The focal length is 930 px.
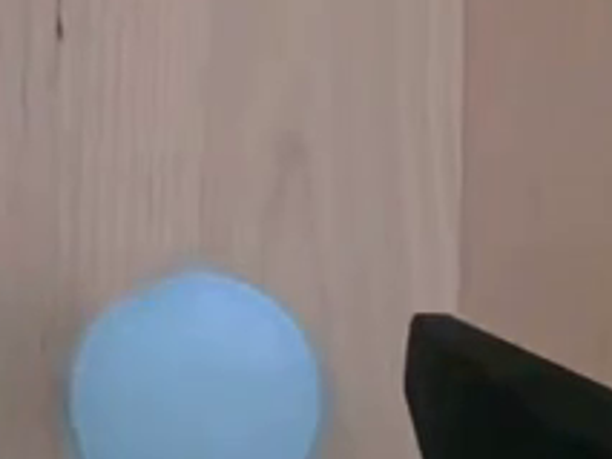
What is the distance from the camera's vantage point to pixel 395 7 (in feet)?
0.573

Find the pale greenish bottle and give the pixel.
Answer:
(193, 397)

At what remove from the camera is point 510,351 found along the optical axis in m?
0.099

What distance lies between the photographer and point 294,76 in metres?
0.168

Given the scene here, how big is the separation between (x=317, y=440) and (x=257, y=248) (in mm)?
34

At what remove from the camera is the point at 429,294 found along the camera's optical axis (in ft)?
0.558

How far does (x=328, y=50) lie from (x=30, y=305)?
70 mm

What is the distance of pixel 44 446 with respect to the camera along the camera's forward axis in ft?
0.487

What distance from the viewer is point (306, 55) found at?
16.9cm

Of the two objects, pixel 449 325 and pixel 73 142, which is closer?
pixel 449 325

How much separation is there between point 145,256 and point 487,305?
2.41 inches

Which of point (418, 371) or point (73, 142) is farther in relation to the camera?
point (73, 142)

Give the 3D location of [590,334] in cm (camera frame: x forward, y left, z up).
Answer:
(17.8, -4.9, -1.9)

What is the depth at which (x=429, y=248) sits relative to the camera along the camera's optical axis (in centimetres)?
17.1

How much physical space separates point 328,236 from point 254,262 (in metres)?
0.014

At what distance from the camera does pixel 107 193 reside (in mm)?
156

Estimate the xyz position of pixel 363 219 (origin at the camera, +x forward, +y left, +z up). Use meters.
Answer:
(0.168, -0.009, 0.002)

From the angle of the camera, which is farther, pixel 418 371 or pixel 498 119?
pixel 498 119
